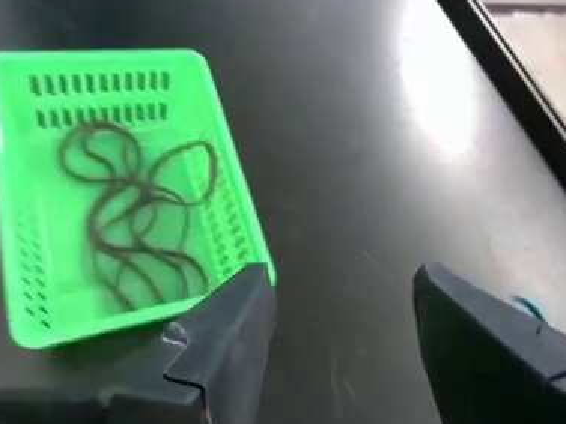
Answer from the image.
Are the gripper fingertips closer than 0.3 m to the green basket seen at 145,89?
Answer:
Yes
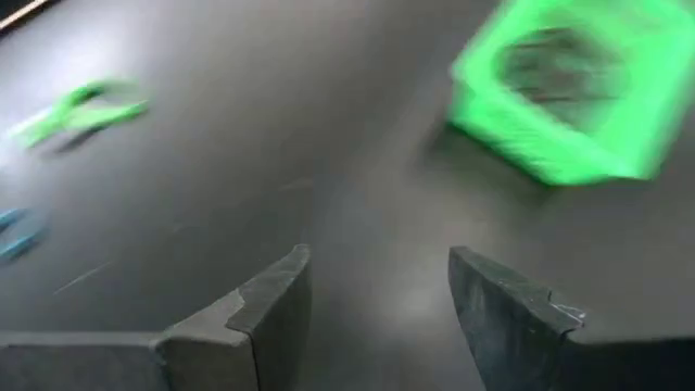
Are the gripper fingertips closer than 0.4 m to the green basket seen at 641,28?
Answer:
Yes
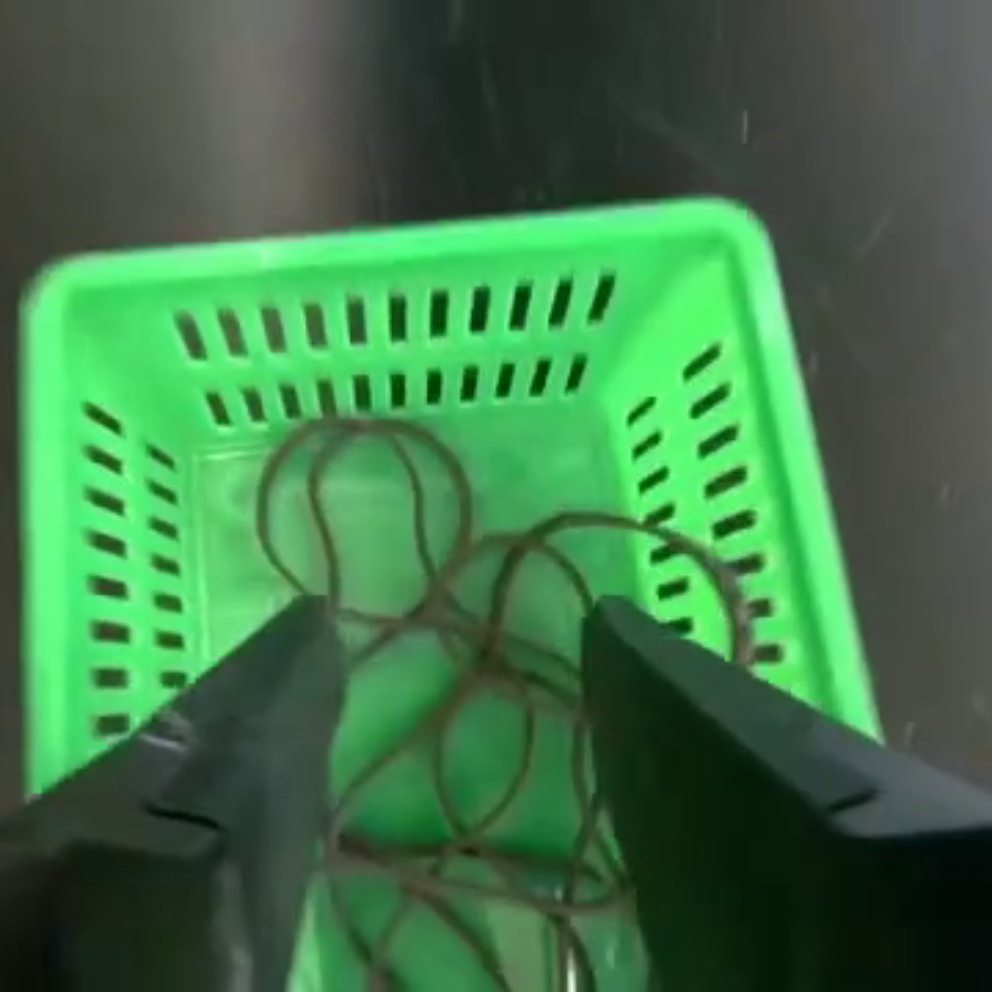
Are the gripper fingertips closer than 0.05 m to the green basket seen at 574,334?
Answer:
No
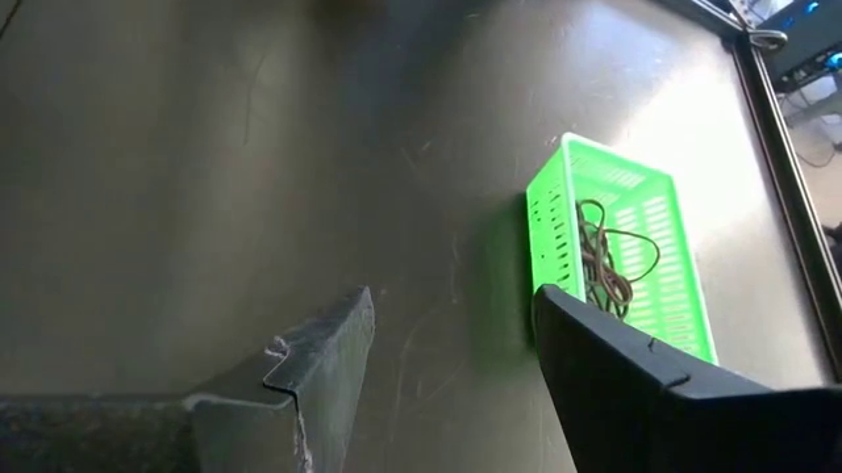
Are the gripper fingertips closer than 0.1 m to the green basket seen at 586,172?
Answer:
No
